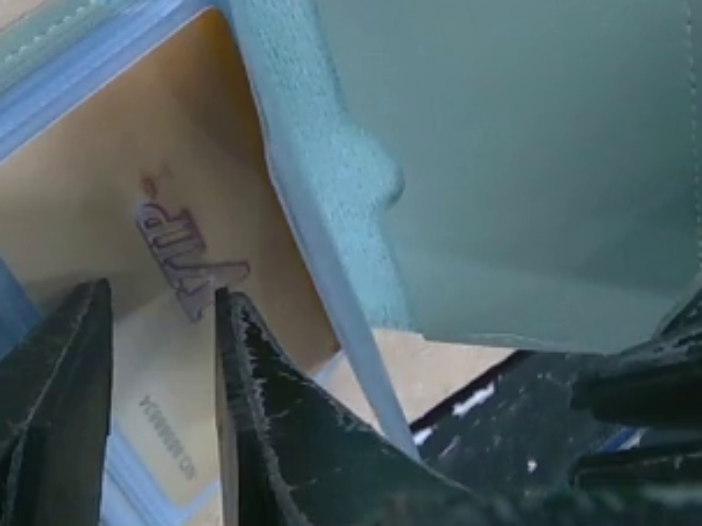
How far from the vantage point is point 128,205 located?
149 mm

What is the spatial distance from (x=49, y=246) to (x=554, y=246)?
0.091m

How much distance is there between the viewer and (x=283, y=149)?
0.163 meters

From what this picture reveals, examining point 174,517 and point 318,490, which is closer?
point 318,490

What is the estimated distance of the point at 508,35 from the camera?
0.145 metres

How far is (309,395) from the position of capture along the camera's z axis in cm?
9.9

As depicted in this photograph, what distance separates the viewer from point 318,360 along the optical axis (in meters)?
0.200

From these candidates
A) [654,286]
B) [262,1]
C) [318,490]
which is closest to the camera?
[318,490]

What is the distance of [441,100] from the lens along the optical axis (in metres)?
0.158

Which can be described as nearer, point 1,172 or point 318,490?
point 318,490

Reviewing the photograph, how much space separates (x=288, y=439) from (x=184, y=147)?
78 mm

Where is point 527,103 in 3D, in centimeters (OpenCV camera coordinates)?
(2.9, -2.7, 15.3)

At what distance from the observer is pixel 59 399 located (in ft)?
0.328

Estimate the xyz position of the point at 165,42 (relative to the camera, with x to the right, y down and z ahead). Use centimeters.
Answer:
(-3.0, -3.6, 14.3)

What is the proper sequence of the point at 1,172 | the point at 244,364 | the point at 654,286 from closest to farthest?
the point at 244,364
the point at 1,172
the point at 654,286

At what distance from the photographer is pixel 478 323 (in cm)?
19.7

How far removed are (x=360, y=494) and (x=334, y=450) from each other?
0.012 m

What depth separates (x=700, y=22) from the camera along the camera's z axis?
135mm

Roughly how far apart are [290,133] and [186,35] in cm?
2.7

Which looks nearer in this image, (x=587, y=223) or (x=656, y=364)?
(x=656, y=364)

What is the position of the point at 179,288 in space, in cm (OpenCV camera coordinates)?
(-3.1, 0.5, 16.4)
